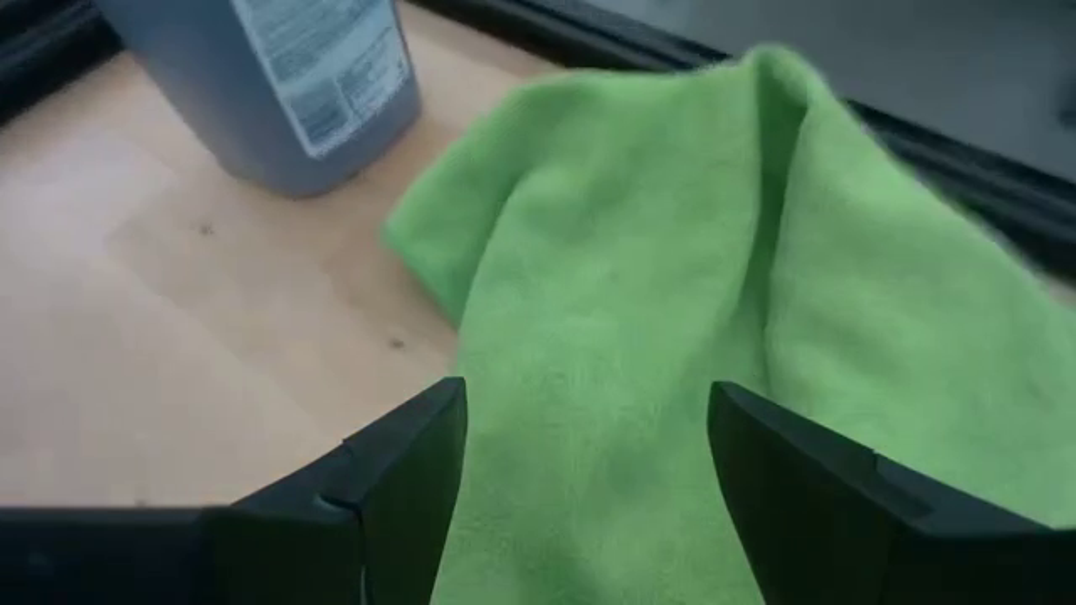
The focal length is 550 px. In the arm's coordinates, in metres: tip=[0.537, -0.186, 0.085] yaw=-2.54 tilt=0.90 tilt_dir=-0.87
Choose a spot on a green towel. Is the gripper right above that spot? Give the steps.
Green towel: pixel (666, 236)
Going straight down, the gripper lands at: (599, 476)
Offset right in the image ≈ 0.029 m
Offset up in the image ≈ 0.086 m
Image right, in the arm's axes = (cos(yaw), sin(yaw)) = (cos(-2.54), sin(-2.54)) = (-0.824, -0.566)
Image up, in the arm's axes = (-sin(yaw), cos(yaw)) = (0.566, -0.824)
Move = offset right · image right + offset up · image up = 0.029 · (-0.824, -0.566) + 0.086 · (0.566, -0.824) = (0.025, -0.087) m
New position = tip + move = (0.537, -0.186) + (0.025, -0.087) = (0.562, -0.273) m
Distance to move = √(0.025² + (-0.087)²) = 0.091 m
Lined up (within 0.02 m)? 0.091 ≥ 0.02, so no
